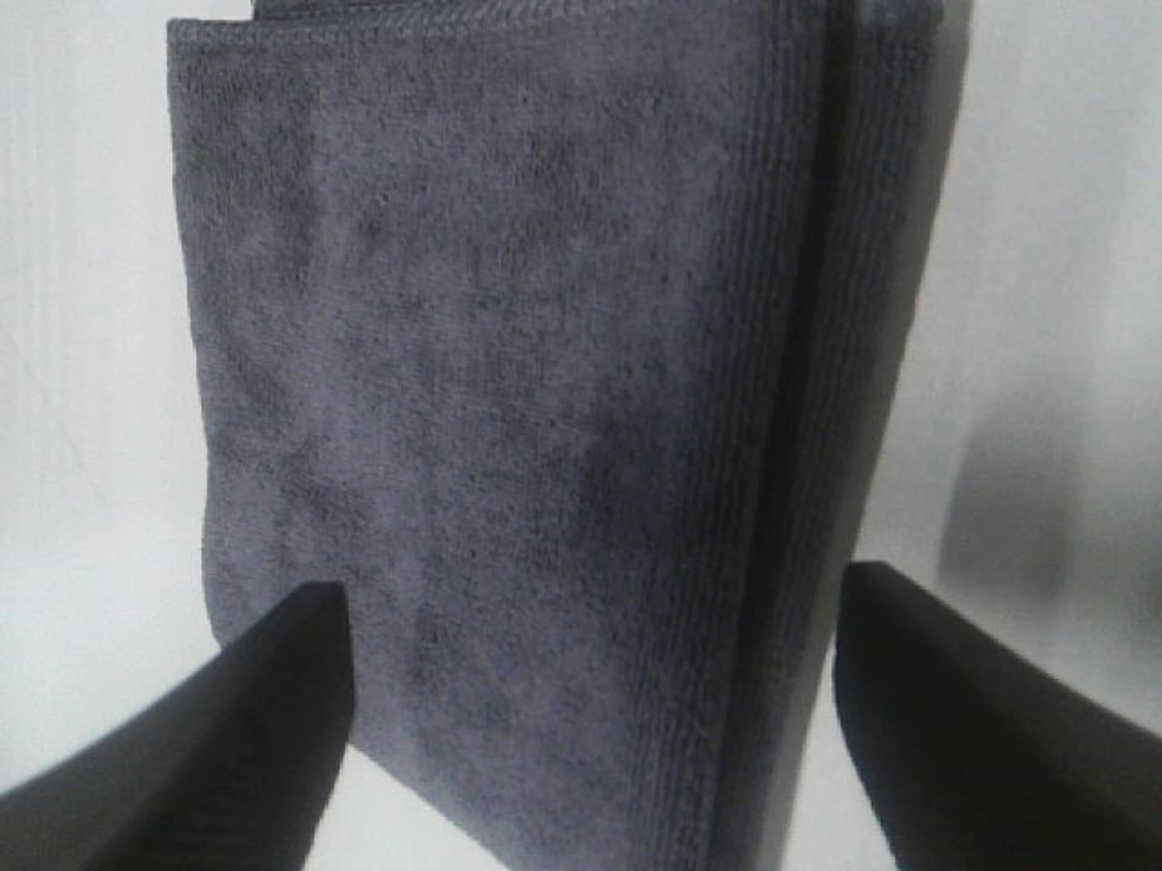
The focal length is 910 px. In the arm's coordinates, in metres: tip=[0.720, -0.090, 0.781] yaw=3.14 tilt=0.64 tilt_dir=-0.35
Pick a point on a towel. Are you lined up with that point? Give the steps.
Towel: at (521, 253)
Spot straight below the gripper: (653, 596)
Error right in the image ~ -0.029 m
Error up in the image ~ 0.051 m
Image right, in the arm's axes = (cos(yaw), sin(yaw)) = (cos(3.14), sin(3.14)) = (-1.000, 0.002)
Image up, in the arm's axes = (-sin(yaw), cos(yaw)) = (-0.002, -1.000)
Move = error right * image right + error up * image up = -0.029 * (-1.000, 0.002) + 0.051 * (-0.002, -1.000) = (0.029, -0.051) m
New position = tip + move = (0.720, -0.090) + (0.029, -0.051) = (0.749, -0.141) m
Distance to move = sqrt(0.029**2 + (-0.051)**2) = 0.059 m
Lined up (within 0.02 m)? 0.059 >= 0.02, so no
